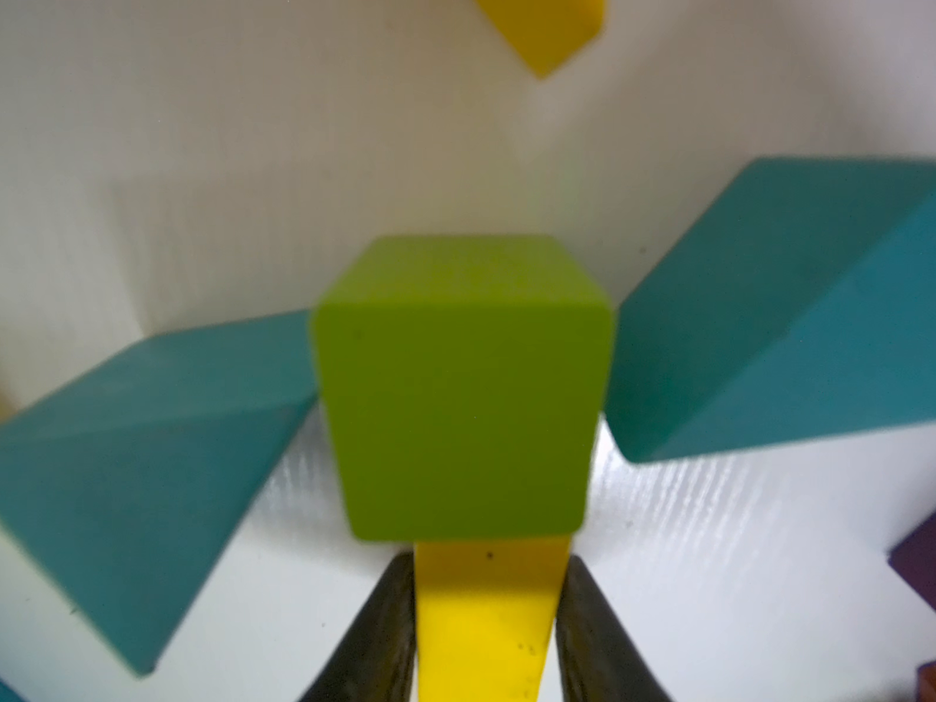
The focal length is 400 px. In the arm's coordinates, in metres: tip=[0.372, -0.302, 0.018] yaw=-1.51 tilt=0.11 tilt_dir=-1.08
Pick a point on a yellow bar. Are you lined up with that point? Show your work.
Yellow bar: pixel (487, 587)
Going straight down, the gripper lands at: (489, 575)
Offset right in the image ≈ -0.001 m
Offset up in the image ≈ 0.014 m (measured parallel to the ground, though from here the point appears below the landing spot)
Image right, in the arm's axes = (cos(yaw), sin(yaw)) = (cos(-1.51), sin(-1.51)) = (0.061, -0.998)
Image up, in the arm's axes = (-sin(yaw), cos(yaw)) = (0.998, 0.061)
Move = offset right · image right + offset up · image up = -0.001 · (0.061, -0.998) + 0.014 · (0.998, 0.061) = (0.014, 0.002) m
Goal = tip + move = (0.372, -0.302) + (0.014, 0.002) = (0.386, -0.300) m
Length of the move = √(0.014² + 0.002²) = 0.014 m
Lined up (within 0.02 m)? 0.014 < 0.02, so yes
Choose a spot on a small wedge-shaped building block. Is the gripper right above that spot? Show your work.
Small wedge-shaped building block: pixel (844, 305)
Going straight down, the gripper lands at: (489, 575)
Offset right in the image ≈ 0.033 m
Offset up in the image ≈ 0.073 m
Image right, in the arm's axes = (cos(yaw), sin(yaw)) = (cos(-1.51), sin(-1.51)) = (0.061, -0.998)
Image up, in the arm's axes = (-sin(yaw), cos(yaw)) = (0.998, 0.061)
Move = offset right · image right + offset up · image up = 0.033 · (0.061, -0.998) + 0.073 · (0.998, 0.061) = (0.075, -0.028) m
Goal = tip + move = (0.372, -0.302) + (0.075, -0.028) = (0.447, -0.330) m
Length of the move = √(0.075² + (-0.028)²) = 0.080 m
Lined up (within 0.02 m)? 0.080 ≥ 0.02, so no
